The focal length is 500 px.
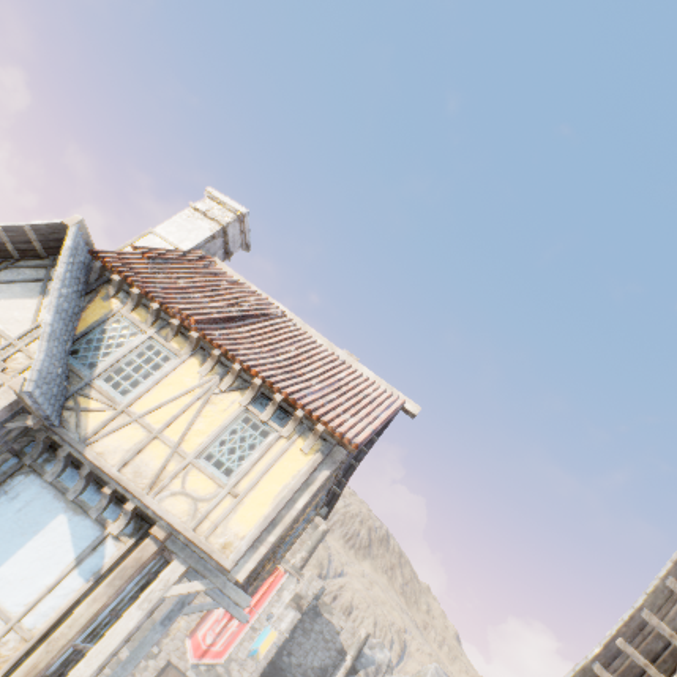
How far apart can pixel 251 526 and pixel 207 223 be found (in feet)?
30.3

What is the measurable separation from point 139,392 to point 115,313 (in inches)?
74.7

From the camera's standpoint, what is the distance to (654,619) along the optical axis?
15.1 ft

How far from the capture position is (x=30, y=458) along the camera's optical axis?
31.0 ft

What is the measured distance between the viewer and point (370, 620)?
239 feet

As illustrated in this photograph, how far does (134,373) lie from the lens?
33.3 ft

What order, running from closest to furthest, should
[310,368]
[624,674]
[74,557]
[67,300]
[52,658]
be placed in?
1. [624,674]
2. [52,658]
3. [74,557]
4. [67,300]
5. [310,368]

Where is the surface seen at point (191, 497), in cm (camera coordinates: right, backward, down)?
(-250, -895, 282)

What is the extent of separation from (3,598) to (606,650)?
875 centimetres

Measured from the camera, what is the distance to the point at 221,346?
10336 mm

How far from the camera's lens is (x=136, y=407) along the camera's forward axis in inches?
384

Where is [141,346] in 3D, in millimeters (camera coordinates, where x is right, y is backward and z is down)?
(-3804, -10508, 224)

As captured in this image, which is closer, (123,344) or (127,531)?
(127,531)

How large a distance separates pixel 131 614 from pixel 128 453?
2.62m

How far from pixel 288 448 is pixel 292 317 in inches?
197

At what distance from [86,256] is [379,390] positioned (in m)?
7.00

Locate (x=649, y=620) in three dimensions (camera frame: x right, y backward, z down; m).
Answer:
(3.19, -4.62, 2.91)

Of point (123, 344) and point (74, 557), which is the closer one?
point (74, 557)

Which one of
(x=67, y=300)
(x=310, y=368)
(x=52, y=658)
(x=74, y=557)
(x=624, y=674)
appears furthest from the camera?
(x=310, y=368)

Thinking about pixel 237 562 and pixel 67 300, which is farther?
pixel 67 300

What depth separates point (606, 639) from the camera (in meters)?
4.72

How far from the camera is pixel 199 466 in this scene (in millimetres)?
9257

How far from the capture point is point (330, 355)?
1327cm
